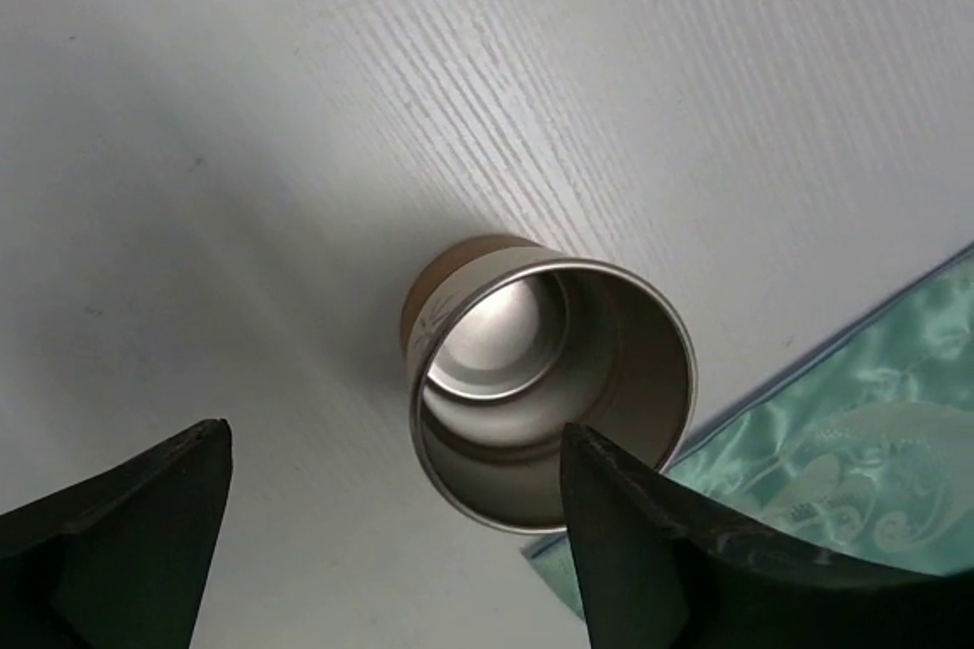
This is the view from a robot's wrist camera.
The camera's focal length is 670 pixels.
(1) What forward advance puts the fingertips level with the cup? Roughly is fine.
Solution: 73 mm
